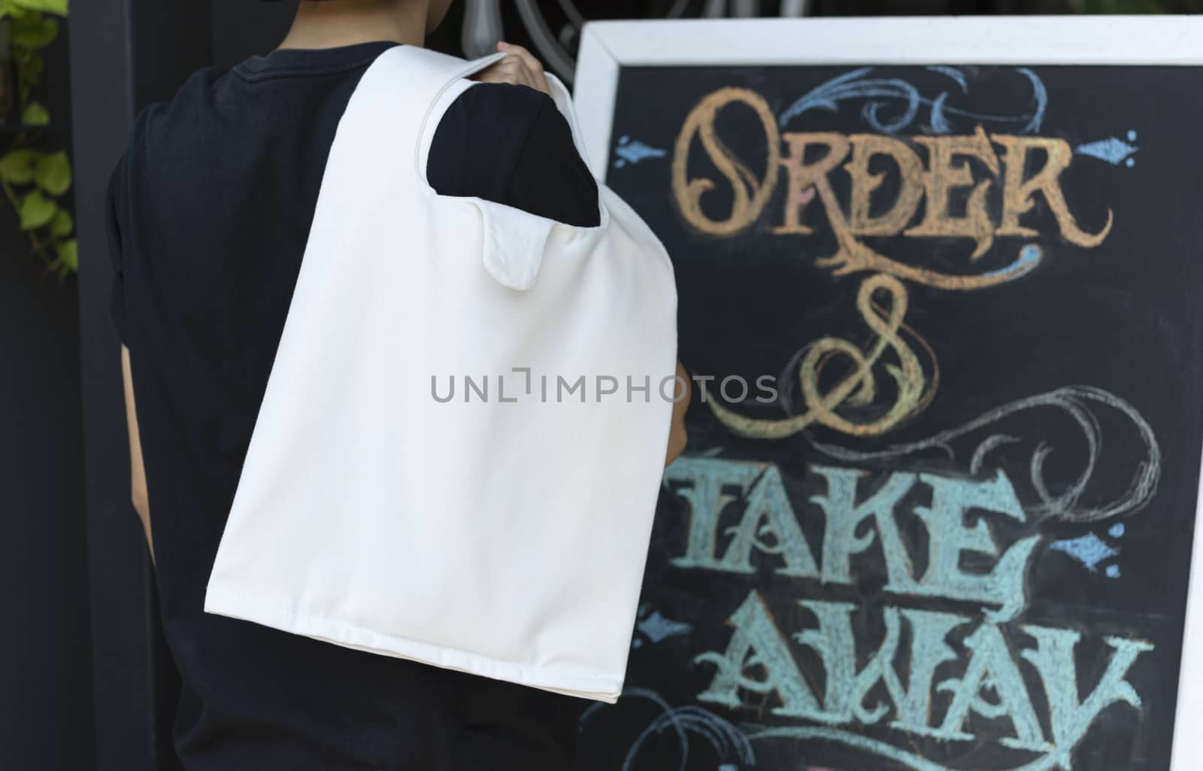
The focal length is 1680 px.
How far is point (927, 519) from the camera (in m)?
1.977
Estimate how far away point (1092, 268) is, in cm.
194.1
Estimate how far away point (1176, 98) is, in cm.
193.1
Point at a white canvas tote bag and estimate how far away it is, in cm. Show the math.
Pixel: (474, 465)
Edge pixels: (445, 56), (460, 666)
Size in pixels = √((460 - 445)² + (666 - 56)²) = 610 px
Real size ≈ 50.0 cm
Distance from the camera = focal length · real size / size in pixels = 1680 · 50.0 / 610 = 137.7 cm
